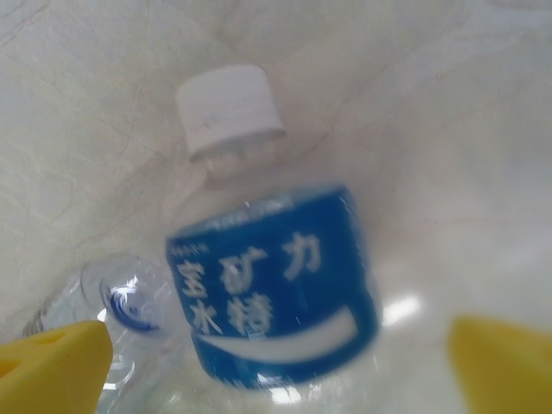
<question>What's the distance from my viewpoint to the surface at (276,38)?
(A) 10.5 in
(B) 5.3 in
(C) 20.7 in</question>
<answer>B</answer>
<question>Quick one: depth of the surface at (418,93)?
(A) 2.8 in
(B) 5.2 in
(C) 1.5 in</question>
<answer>B</answer>
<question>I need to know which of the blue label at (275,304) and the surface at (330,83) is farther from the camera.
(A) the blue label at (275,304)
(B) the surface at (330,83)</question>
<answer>B</answer>
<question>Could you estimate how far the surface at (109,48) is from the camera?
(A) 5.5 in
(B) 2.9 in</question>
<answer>A</answer>
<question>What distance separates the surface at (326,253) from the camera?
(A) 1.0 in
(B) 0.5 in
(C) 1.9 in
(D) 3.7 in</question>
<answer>D</answer>
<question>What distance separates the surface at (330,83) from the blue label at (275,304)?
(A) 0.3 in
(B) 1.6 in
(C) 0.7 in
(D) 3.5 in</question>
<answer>D</answer>
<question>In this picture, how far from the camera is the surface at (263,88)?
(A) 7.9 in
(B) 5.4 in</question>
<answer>B</answer>
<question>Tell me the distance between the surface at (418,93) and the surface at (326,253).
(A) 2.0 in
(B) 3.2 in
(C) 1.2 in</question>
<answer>B</answer>
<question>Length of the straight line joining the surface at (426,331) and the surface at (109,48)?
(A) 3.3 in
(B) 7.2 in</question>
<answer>B</answer>
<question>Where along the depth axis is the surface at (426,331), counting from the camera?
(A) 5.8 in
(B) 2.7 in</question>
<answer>A</answer>
